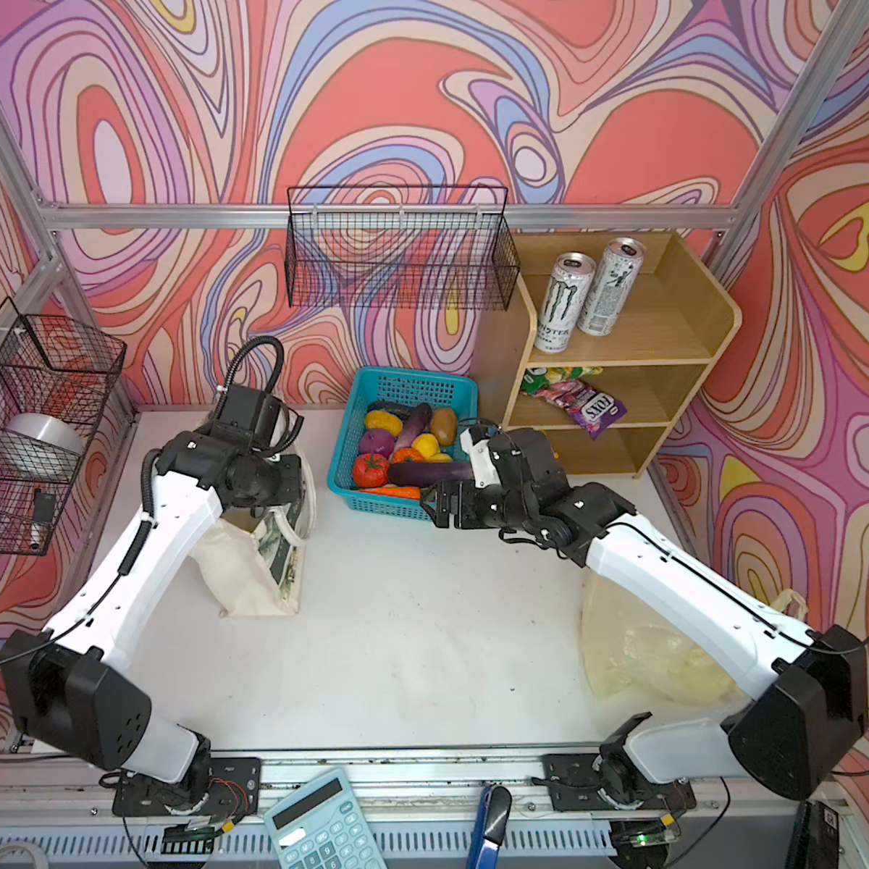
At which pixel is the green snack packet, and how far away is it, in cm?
(534, 379), 97.2 cm
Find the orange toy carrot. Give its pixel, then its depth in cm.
(391, 490), 100.2 cm
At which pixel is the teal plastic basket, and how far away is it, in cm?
(458, 392), 117.2 cm
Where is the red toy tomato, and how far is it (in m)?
(370, 470), 1.048 m
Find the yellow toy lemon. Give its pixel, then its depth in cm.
(429, 445), 110.2 cm
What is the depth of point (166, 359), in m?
1.176
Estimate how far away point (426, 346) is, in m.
1.178
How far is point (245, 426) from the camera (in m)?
0.597
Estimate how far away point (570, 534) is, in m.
0.559
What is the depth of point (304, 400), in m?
1.272
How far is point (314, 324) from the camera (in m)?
1.119
